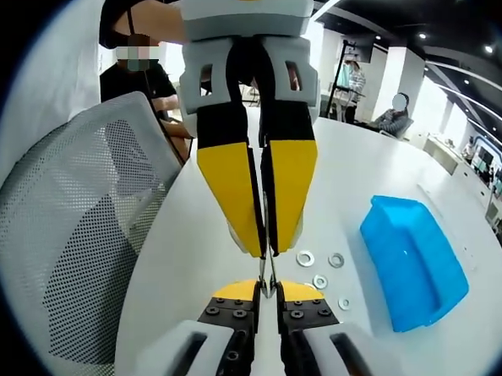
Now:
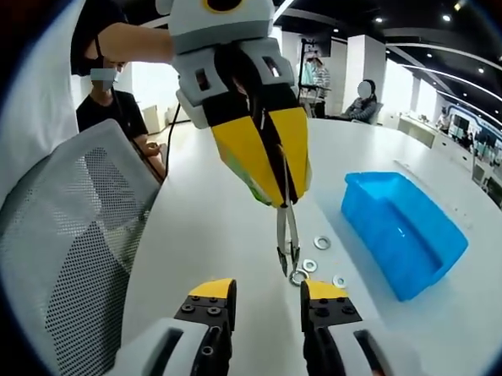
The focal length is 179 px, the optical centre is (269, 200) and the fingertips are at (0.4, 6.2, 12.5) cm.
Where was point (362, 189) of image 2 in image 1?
[385, 213]
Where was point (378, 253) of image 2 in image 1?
[386, 282]
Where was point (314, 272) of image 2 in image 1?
[323, 289]
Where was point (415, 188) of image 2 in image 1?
[433, 222]
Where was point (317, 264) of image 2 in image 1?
[327, 282]
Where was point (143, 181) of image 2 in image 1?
[164, 159]
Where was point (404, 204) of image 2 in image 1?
[420, 236]
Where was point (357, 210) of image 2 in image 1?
[376, 234]
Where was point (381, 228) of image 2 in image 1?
[394, 256]
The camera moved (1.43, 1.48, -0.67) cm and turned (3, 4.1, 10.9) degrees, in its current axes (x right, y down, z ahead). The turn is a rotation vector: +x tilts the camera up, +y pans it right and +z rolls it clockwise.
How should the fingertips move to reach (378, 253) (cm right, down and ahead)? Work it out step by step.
Same point in image 1: (386, 282)
Lens distortion: too large to triangulate
Estimated depth ≈ 16.2 cm
Right of the camera ≈ 11.7 cm
Down from the camera ≈ 5.8 cm
From the fingertips = (right, down, depth) − fingertips = (11.7, 5.8, 16.2) − (0.4, 6.2, 12.5) = (11.3, -0.4, 3.7) cm
If I closed now, would that point be between the fingertips? no
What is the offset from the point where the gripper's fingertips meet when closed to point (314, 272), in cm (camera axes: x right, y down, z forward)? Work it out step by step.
Same point in image 1: (323, 289)
Lens distortion: too large to triangulate
Estimated depth ≈ 15.9 cm
Right of the camera ≈ 4.3 cm
Down from the camera ≈ 6.9 cm
From the fingertips = (right, down, depth) − fingertips = (4.3, 6.9, 15.9) − (0.4, 6.2, 12.5) = (3.9, 0.7, 3.4) cm
If I closed now, would that point be between the fingertips? no
